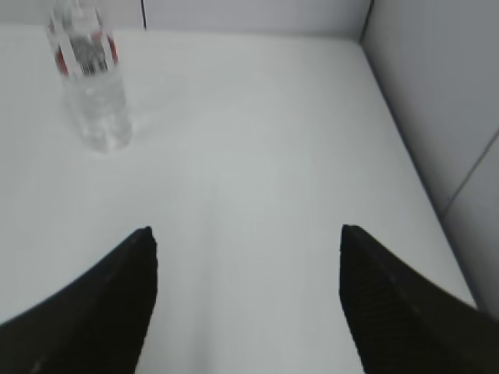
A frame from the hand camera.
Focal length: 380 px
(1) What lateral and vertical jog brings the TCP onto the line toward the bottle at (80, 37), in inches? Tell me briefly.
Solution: Go 6.0 inches left and 1.5 inches up.
